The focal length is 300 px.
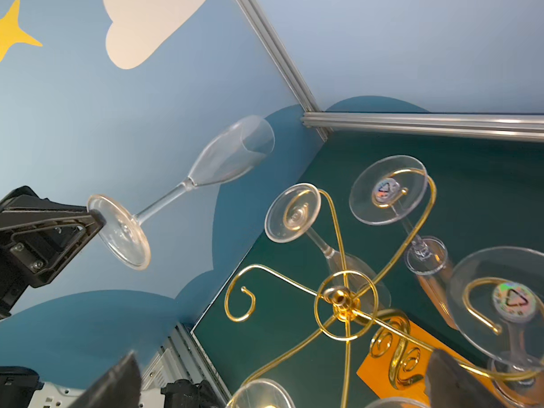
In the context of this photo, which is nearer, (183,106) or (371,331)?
(371,331)

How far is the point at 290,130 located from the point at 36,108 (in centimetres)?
64.4

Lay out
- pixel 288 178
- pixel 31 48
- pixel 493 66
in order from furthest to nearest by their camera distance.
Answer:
pixel 288 178 → pixel 31 48 → pixel 493 66

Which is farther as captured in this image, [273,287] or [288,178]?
[288,178]

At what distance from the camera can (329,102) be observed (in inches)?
35.65

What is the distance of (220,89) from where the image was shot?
80.5 cm

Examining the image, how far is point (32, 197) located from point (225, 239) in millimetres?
658

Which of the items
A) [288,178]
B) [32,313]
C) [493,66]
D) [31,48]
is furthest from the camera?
[288,178]

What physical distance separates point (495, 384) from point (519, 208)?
0.396 meters

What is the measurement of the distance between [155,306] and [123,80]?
1.795ft

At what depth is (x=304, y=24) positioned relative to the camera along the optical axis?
2.372 ft

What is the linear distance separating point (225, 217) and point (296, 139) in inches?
13.19

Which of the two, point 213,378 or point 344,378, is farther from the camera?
point 213,378

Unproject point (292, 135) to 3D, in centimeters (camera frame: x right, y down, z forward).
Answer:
(6.8, -21.1, 97.4)

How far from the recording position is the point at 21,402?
44.5cm

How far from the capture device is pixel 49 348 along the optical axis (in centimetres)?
71.3

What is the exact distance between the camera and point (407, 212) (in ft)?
0.799

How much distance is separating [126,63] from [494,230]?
2.641ft

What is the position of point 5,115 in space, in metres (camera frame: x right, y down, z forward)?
(-0.511, -0.159, 0.580)

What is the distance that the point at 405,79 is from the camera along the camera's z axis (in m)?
0.656

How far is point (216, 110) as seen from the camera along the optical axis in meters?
0.811

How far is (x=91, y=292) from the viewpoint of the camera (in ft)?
2.419

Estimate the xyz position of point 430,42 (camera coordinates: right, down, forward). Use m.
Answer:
(0.300, -0.286, 0.555)
